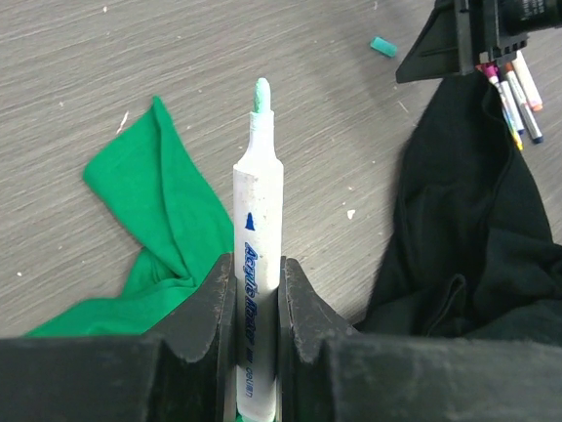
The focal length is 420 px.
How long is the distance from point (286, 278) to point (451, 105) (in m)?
0.465

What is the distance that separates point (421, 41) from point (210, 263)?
0.925ft

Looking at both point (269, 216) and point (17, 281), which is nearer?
point (269, 216)

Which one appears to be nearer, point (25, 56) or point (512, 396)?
point (512, 396)

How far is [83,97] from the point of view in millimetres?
380

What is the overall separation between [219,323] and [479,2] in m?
0.383

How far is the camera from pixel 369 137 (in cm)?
47.0

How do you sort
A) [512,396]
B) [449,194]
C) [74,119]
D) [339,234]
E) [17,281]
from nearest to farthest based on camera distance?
[512,396], [17,281], [74,119], [339,234], [449,194]

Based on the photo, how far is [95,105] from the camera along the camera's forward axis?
382mm

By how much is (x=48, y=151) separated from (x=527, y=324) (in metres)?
0.438

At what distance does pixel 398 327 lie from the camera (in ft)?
1.202

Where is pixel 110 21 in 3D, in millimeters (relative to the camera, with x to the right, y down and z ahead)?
(-168, -187, 409)

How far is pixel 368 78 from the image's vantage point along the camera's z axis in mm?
491

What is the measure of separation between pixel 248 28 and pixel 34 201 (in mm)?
279

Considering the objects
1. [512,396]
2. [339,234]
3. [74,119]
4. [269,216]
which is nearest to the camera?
[512,396]

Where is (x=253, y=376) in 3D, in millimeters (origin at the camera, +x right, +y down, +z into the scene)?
(-8, 46, 116)

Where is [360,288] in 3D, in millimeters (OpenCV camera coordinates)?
(78, 77, 419)

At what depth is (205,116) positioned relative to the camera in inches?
16.30

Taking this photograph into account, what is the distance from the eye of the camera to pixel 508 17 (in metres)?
0.354

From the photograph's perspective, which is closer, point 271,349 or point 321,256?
point 271,349

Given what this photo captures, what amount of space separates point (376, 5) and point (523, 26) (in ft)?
0.702

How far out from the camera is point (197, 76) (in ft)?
1.386

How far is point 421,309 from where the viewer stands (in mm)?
379
